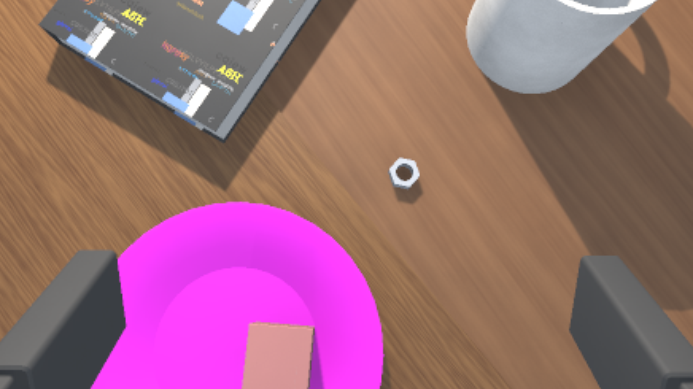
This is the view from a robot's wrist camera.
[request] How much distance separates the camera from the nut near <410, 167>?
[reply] Approx. 14 inches
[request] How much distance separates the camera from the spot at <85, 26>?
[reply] Approx. 14 inches
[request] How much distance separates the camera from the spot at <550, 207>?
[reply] Approx. 15 inches
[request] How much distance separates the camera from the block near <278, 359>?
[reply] Approx. 12 inches
